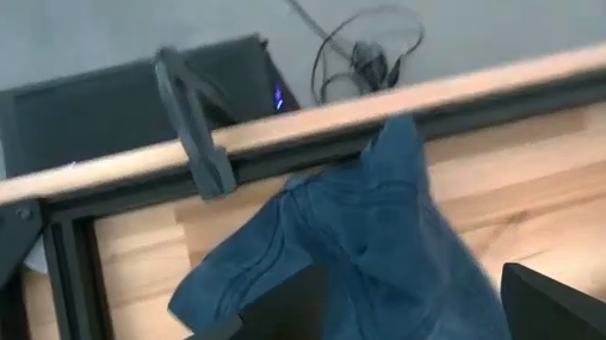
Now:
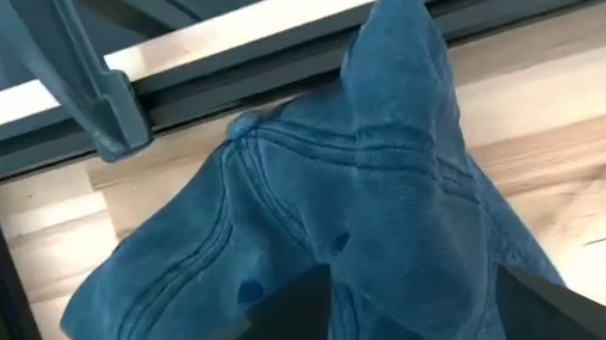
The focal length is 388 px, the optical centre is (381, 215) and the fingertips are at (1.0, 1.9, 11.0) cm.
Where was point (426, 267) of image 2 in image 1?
[415, 262]
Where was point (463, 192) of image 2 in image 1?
[435, 224]
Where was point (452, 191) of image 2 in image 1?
[429, 223]
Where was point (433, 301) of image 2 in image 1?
[419, 282]
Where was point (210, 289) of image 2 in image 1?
[272, 281]
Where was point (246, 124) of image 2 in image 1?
[298, 182]
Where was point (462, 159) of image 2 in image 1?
[433, 207]
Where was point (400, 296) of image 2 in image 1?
[400, 279]
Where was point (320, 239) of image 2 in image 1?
[349, 249]
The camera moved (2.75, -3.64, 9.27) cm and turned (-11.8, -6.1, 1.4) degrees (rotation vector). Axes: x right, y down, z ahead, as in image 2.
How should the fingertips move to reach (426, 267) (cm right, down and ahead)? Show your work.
Same point in image 1: (415, 262)
Lens distortion: small
Without the rotation = (415, 262) rotated by (11.8, 6.1, -1.4) degrees = (457, 180)
Shift in y = 180 − 267 = -87 px
Pixels from centre = 180 − 215 = -35 px
Depth = (focal length × move down − pixels from centre × move ahead) ÷ shift = (388 × (-3.64) − (-35) × 9.27) ÷ (-87) = (-1412.32 − (-324.45)) ÷ (-87) = -1087.87 ÷ (-87) = 12.5 cm
Right of the camera = (x − centre x) × depth ÷ focal length = (426 − 381) × 12.5 ÷ 388 = 1.4 cm
Down from the camera = (y − centre y) × depth ÷ focal length = (267 − 215) × 12.5 ÷ 388 = 1.7 cm
Offset = (right, down, depth) − fingertips = (1.4, 1.7, 12.5) − (1.0, 1.9, 11.0) = (0.4, -0.2, 1.5) cm
Between the fingers? no
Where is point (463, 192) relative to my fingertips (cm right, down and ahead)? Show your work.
Same point in image 1: (435, 224)
Lens distortion: small
Without the rotation = (435, 224) rotated by (11.8, 6.1, -1.4) degrees = (479, 141)
Shift in y = 141 − 192 = -51 px
Pixels from centre = 141 − 215 = -74 px
Depth = (focal length × move down − pixels from centre × move ahead) ÷ shift = (388 × (-3.64) − (-74) × 9.27) ÷ (-51) = (-1412.32 − (-685.98)) ÷ (-51) = -726.34 ÷ (-51) = 14.2 cm
Right of the camera = (x − centre x) × depth ÷ focal length = (463 − 381) × 14.2 ÷ 388 = 3.0 cm
Down from the camera = (y − centre y) × depth ÷ focal length = (192 − 215) × 14.2 ÷ 388 = -0.8 cm
Offset = (right, down, depth) − fingertips = (3.0, -0.8, 14.2) − (1.0, 1.9, 11.0) = (2.0, -2.7, 3.2) cm
Between the fingers? no
